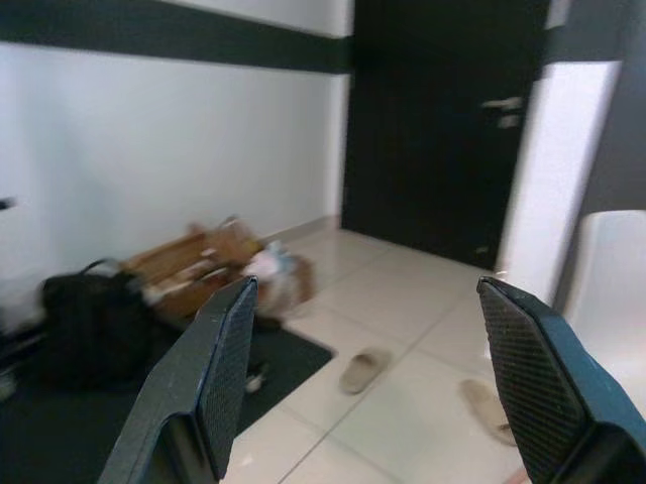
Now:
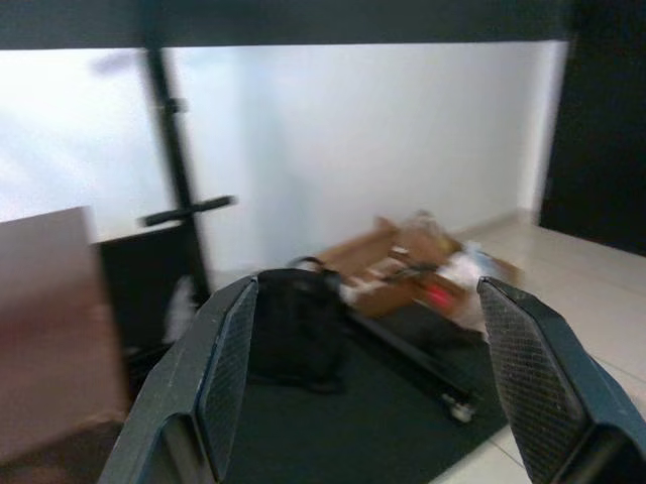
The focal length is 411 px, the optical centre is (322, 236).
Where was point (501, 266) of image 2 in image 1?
[296, 262]
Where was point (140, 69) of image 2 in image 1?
out of view
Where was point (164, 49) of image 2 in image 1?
out of view
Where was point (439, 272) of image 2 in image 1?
[244, 271]
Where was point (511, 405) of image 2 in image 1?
on the gripper
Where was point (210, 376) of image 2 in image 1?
on the gripper
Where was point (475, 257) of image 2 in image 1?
[277, 255]
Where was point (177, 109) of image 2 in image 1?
out of view
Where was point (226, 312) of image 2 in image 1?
on the gripper
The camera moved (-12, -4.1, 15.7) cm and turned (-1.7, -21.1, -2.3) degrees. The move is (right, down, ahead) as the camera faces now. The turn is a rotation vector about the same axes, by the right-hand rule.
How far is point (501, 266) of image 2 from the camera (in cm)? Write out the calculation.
Same point in image 1: (296, 262)
Lens distortion: small
Corrected for the turn = (296, 262) rotated by (1.7, 21.1, 2.3) degrees = (450, 253)
Shift in x = 450 - 501 = -51 px
Pixels from centre = 450 - 322 = 128 px
Depth = (focal length * move right - pixels from centre * move ahead) / shift = (411 * (-12) - 128 * 15.7) / (-51) = (-4932 - 2009.6) / (-51) = -6941.6 / (-51) = 136.1 cm
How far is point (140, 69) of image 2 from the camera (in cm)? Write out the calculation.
Same point in image 1: out of view, so can't triangulate
Estimated depth: about 103.5 cm
